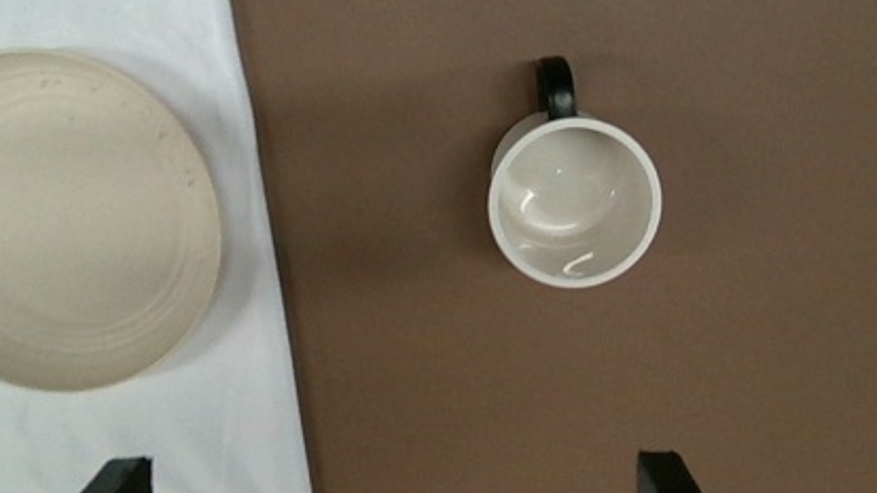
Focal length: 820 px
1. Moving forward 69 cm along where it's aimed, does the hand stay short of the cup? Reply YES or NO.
NO.
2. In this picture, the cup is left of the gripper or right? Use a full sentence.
To line up with the cup, the gripper must shift right.
